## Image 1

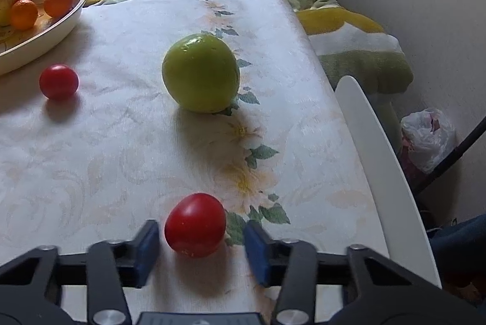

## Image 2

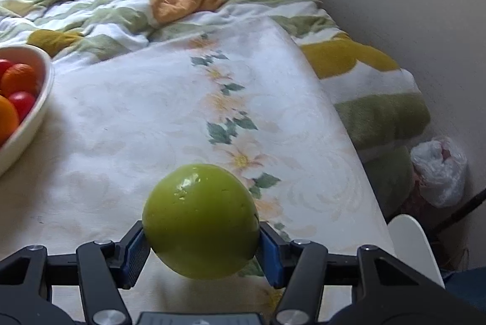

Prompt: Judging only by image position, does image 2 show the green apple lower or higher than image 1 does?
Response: lower

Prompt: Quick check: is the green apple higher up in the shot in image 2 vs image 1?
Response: no

